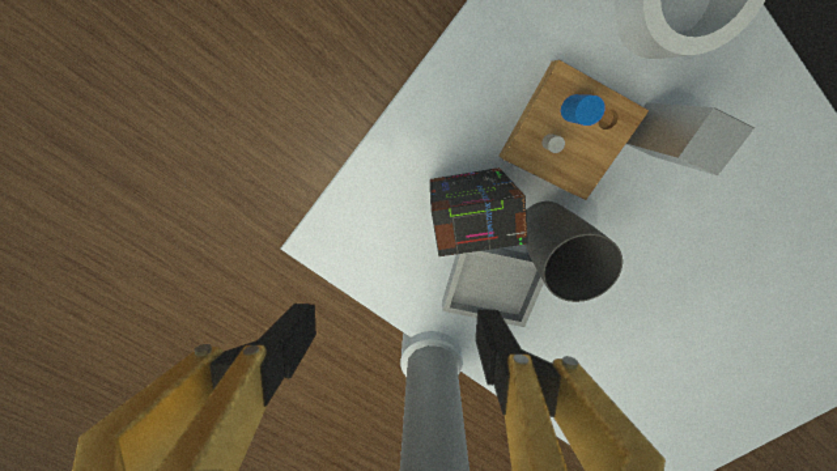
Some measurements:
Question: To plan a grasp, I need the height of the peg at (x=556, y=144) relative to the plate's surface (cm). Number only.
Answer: 2.0

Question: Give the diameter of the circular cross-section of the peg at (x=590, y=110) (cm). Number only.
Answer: 2.6

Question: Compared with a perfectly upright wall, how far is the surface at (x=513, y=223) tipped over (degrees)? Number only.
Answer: 90

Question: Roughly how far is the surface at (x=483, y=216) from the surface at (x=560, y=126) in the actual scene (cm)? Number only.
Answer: 14.3

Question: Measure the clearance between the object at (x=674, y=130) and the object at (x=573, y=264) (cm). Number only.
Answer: 8.7

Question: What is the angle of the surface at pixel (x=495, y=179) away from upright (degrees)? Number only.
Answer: 0

